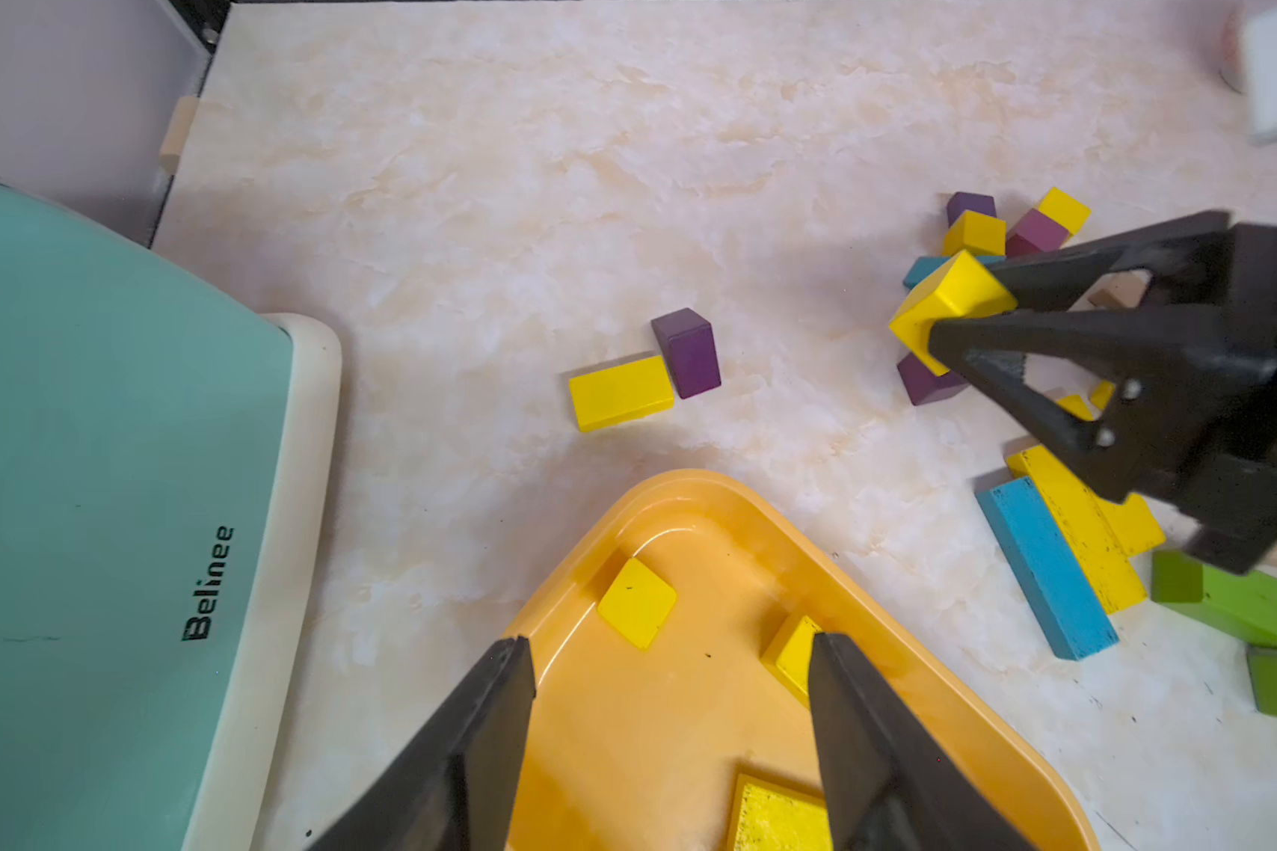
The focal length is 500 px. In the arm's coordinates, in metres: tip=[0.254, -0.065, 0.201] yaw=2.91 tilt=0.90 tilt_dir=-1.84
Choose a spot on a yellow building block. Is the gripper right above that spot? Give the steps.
Yellow building block: pixel (638, 600)
Spot straight below the gripper: (654, 644)
Gap right in the picture ~ -0.008 m
Gap up in the picture ~ 0.019 m
Picture right, in the arm's axes = (cos(yaw), sin(yaw)) = (cos(2.91), sin(2.91)) = (-0.973, 0.230)
Picture up, in the arm's axes = (-sin(yaw), cos(yaw)) = (-0.230, -0.973)
Move = gap right * picture right + gap up * picture up = -0.008 * (-0.973, 0.230) + 0.019 * (-0.230, -0.973) = (0.003, -0.020) m
New position = tip + move = (0.254, -0.065) + (0.003, -0.020) = (0.257, -0.085) m
Length of the move = sqrt(0.003**2 + (-0.020)**2) = 0.02022 m
Lined up (within 0.02 m)? 0.02022 >= 0.02, so no
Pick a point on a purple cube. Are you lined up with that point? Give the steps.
Purple cube: pixel (683, 332)
Spot straight below the gripper: (654, 644)
Gap right in the picture ~ 0.018 m
Gap up in the picture ~ 0.160 m
Picture right, in the arm's axes = (cos(yaw), sin(yaw)) = (cos(2.91), sin(2.91)) = (-0.973, 0.230)
Picture up, in the arm's axes = (-sin(yaw), cos(yaw)) = (-0.230, -0.973)
Move = gap right * picture right + gap up * picture up = 0.018 * (-0.973, 0.230) + 0.160 * (-0.230, -0.973) = (-0.054, -0.152) m
New position = tip + move = (0.254, -0.065) + (-0.054, -0.152) = (0.200, -0.217) m
Length of the move = sqrt((-0.054)**2 + (-0.152)**2) = 0.161 m
Lined up (within 0.02 m)? 0.161 >= 0.02, so no
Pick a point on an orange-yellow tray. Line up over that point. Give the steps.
Orange-yellow tray: pixel (648, 724)
Spot straight below the gripper: (654, 644)
Gap right in the picture ~ -0.003 m
Gap up in the picture ~ -0.035 m
Picture right, in the arm's axes = (cos(yaw), sin(yaw)) = (cos(2.91), sin(2.91)) = (-0.973, 0.230)
Picture up, in the arm's axes = (-sin(yaw), cos(yaw)) = (-0.230, -0.973)
Move = gap right * picture right + gap up * picture up = -0.003 * (-0.973, 0.230) + (-0.035) * (-0.230, -0.973) = (0.011, 0.033) m
New position = tip + move = (0.254, -0.065) + (0.011, 0.033) = (0.265, -0.032) m
Length of the move = sqrt(0.011**2 + 0.033**2) = 0.035 m
Lined up already (within 0.02 m)? 0.035 >= 0.02, so no
